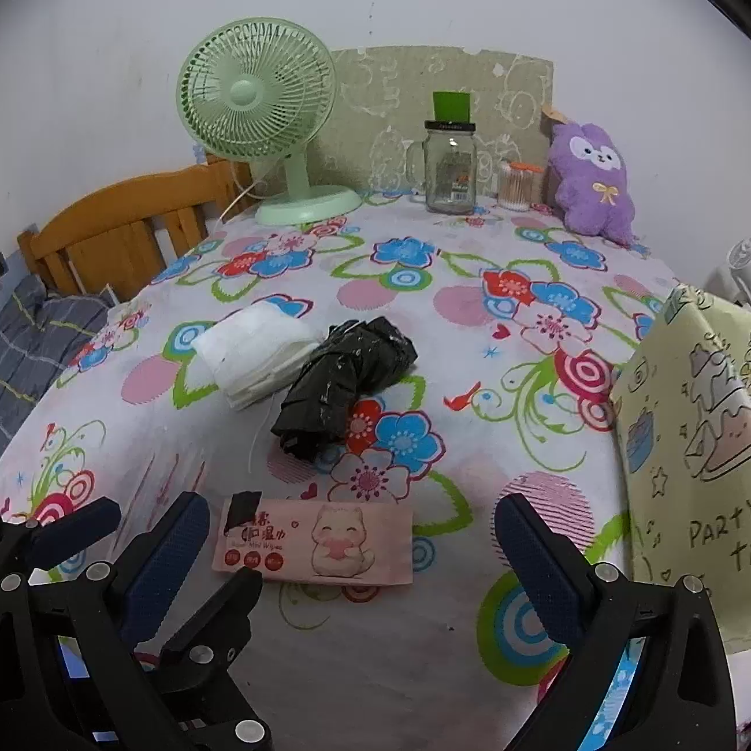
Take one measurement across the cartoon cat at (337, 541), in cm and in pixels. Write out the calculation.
Actual span ≈ 2.3 cm
Edges: (313, 541), (365, 541)
Span in pixels = 365 - 313 = 52 px
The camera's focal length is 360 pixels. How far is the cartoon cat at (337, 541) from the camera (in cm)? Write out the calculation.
Distance from the camera = focal length × actual span / span in pixels = 360 × 2.3 / 52 = 15.9 cm
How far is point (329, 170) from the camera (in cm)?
56.7
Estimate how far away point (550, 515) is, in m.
0.151
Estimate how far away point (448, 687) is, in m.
0.104
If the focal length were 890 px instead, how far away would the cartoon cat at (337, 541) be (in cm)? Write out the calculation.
Distance from the camera = focal length × actual span / span in pixels = 890 × 2.3 / 52 = 39.4 cm
